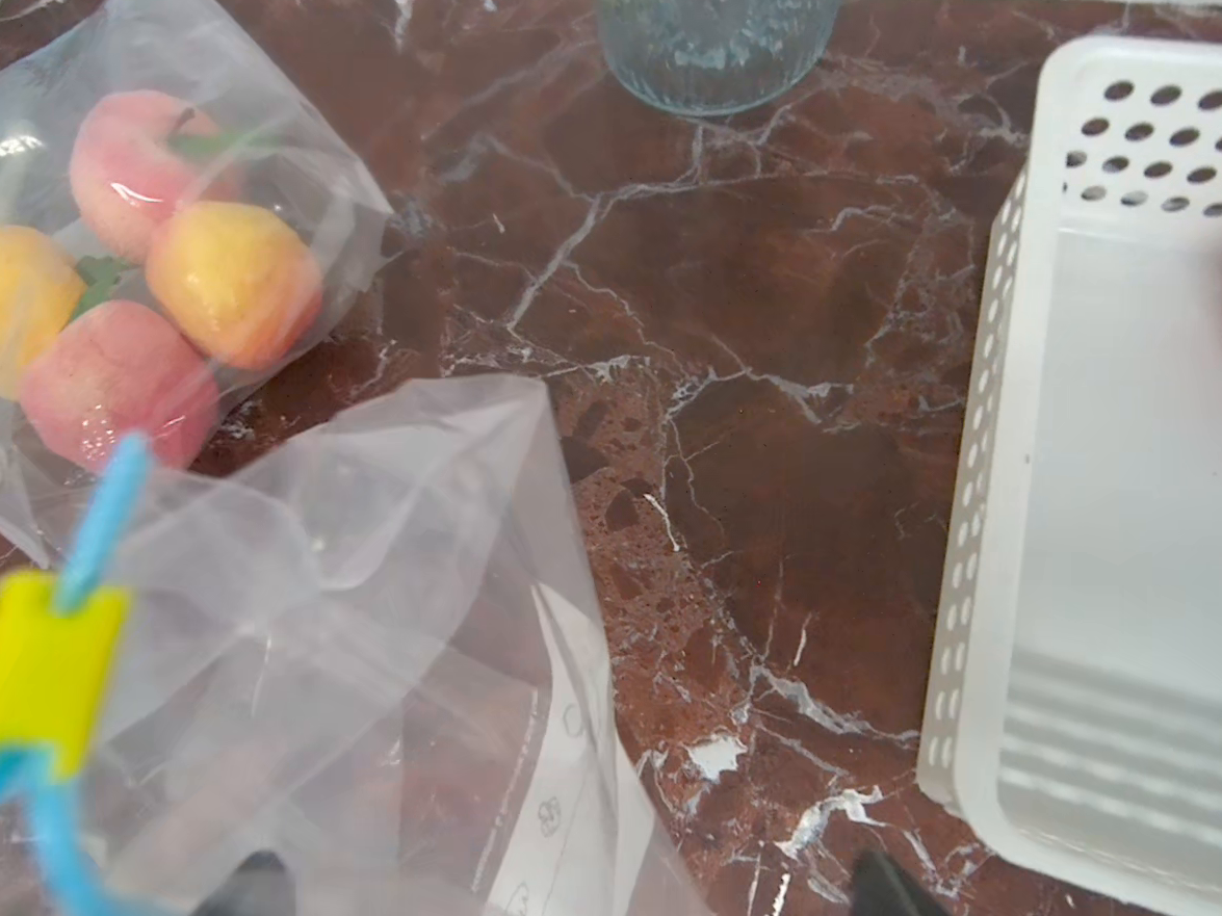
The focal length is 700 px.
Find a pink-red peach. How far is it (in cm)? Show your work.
Location: (132, 180)
Endpoints: (79, 208), (209, 116)
Size in pixels = √((209 − 79)² + (208 − 116)²) = 159 px
Physical size ≈ 7.3 cm
Distance from the camera = focal length × physical size ÷ size in pixels = 700 × 7.3 ÷ 159 = 32.1 cm
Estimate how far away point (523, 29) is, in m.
0.398
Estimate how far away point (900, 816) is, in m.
0.258
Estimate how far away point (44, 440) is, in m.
0.289
